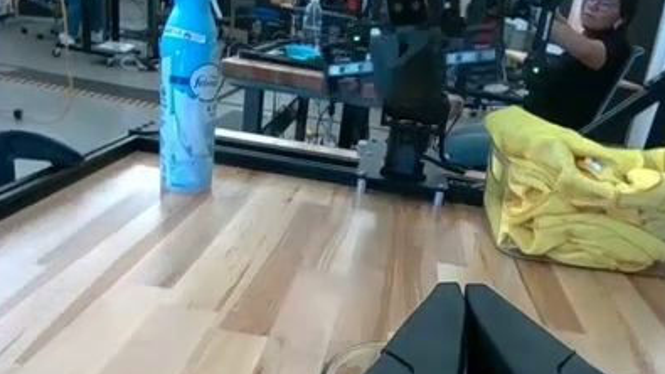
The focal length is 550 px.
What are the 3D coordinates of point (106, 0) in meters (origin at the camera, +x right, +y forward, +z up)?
(-1.806, 4.859, 1.511)

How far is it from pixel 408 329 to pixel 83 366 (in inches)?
13.48

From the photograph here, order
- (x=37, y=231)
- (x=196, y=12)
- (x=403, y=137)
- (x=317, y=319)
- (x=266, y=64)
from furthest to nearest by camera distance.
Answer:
(x=266, y=64), (x=403, y=137), (x=196, y=12), (x=37, y=231), (x=317, y=319)

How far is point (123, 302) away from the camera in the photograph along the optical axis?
44.1cm

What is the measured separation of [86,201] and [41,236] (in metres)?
0.090

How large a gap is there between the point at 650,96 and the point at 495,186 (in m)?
0.257

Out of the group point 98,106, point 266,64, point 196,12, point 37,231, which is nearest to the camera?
point 37,231

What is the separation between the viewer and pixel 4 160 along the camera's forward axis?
651 millimetres

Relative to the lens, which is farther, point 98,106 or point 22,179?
point 98,106

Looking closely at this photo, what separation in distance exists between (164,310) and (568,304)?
14.32 inches

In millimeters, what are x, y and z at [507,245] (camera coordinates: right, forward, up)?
(204, 611, -67)

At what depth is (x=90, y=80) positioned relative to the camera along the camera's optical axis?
4705 millimetres

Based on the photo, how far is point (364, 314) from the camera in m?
0.455

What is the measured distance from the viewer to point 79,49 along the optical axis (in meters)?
5.013

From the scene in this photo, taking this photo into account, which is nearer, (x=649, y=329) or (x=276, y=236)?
(x=649, y=329)

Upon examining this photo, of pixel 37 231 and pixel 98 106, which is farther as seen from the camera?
pixel 98 106

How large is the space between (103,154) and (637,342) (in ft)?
2.103

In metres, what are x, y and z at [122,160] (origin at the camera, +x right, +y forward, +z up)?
(-0.263, 0.747, 0.032)

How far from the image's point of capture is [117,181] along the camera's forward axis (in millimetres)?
681

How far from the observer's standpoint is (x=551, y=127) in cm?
60.9

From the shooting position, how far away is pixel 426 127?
28.87 inches

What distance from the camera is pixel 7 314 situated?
41.1 centimetres

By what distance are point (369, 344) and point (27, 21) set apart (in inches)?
218.91
